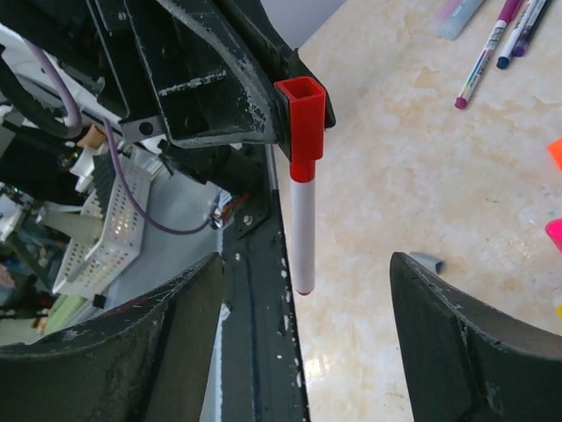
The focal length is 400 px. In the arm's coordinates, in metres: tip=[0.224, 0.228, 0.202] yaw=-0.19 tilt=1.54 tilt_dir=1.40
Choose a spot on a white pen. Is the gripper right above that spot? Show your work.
White pen: at (504, 59)
Going straight down, the gripper lands at: (499, 369)
Error right in the picture ≈ 0.088 m
Error up in the picture ≈ 0.259 m
Picture right, in the arm's axes = (cos(yaw), sin(yaw)) = (cos(-0.19), sin(-0.19)) = (0.982, -0.189)
Picture up, in the arm's axes = (-sin(yaw), cos(yaw)) = (0.189, 0.982)
Move = error right × picture right + error up × picture up = 0.088 × (0.982, -0.189) + 0.259 × (0.189, 0.982) = (0.135, 0.238) m
Goal = tip + move = (0.224, 0.228) + (0.135, 0.238) = (0.359, 0.466) m
Length of the move = √(0.135² + 0.238²) = 0.274 m
Lined up (within 0.02 m)? 0.274 ≥ 0.02, so no
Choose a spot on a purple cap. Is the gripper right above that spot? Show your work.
Purple cap: at (512, 5)
Going straight down, the gripper lands at: (499, 369)
Error right in the picture ≈ 0.117 m
Error up in the picture ≈ 0.323 m
Picture right, in the arm's axes = (cos(yaw), sin(yaw)) = (cos(-0.19), sin(-0.19)) = (0.982, -0.189)
Picture up, in the arm's axes = (-sin(yaw), cos(yaw)) = (0.189, 0.982)
Move = error right × picture right + error up × picture up = 0.117 × (0.982, -0.189) + 0.323 × (0.189, 0.982) = (0.176, 0.295) m
Goal = tip + move = (0.224, 0.228) + (0.176, 0.295) = (0.400, 0.523) m
Length of the move = √(0.176² + 0.295²) = 0.344 m
Lined up (within 0.02 m)? 0.344 ≥ 0.02, so no
